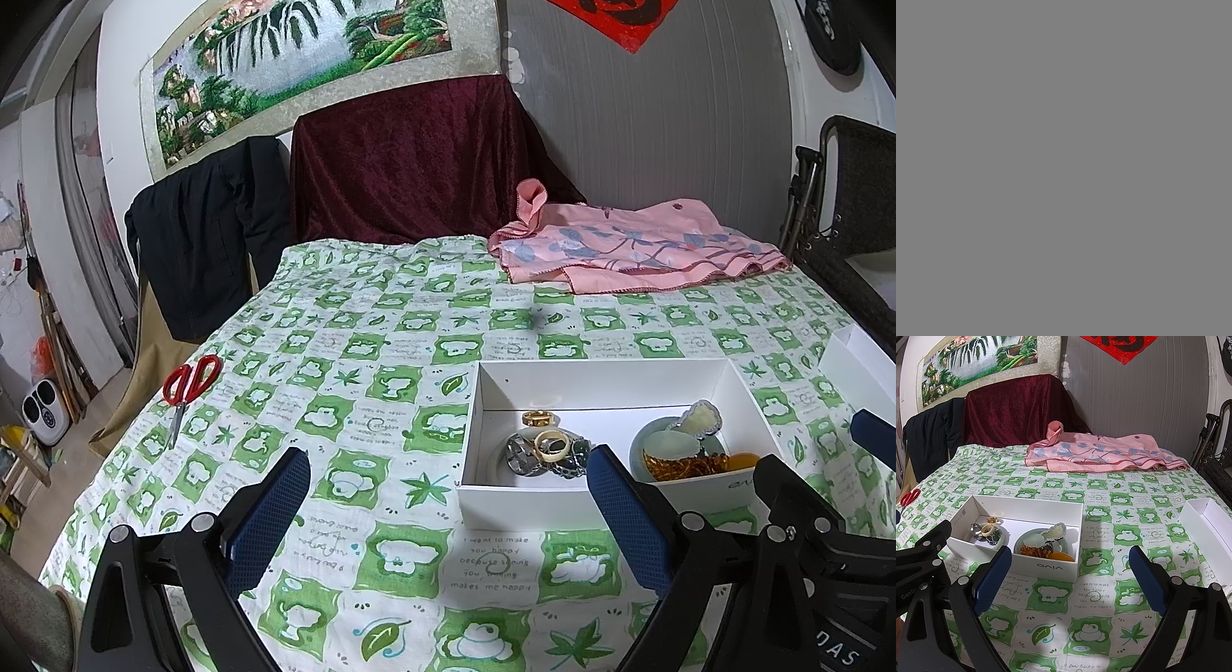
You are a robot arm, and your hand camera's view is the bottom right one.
For this image, determine the depth of the white box seen at [1071, 514]. Round it. Answer: 22 cm
Which one's nearer, the pale jade pendant seen at [1055, 530] or the pink folded cloth seen at [1105, 455]? Answer: The pale jade pendant
What's the camera depth reading for the spot at [954, 580]? Round it. Answer: 16 cm
